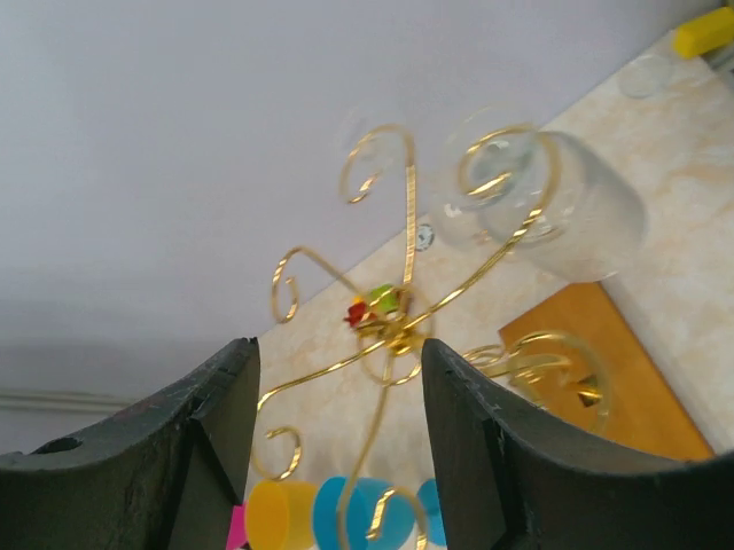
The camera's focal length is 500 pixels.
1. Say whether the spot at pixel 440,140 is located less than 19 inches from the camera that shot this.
No.
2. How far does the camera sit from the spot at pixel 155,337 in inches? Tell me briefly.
Close to 34.3 inches.
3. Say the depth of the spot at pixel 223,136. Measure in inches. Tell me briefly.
Around 21.3 inches.
